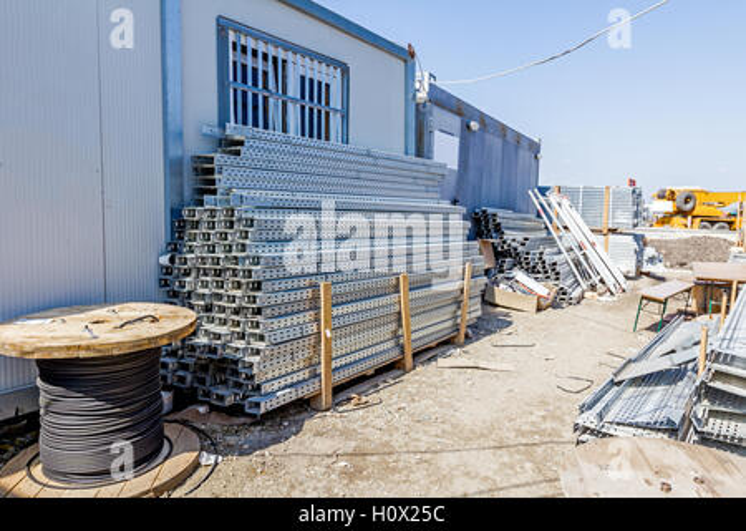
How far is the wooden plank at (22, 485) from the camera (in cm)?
367.6
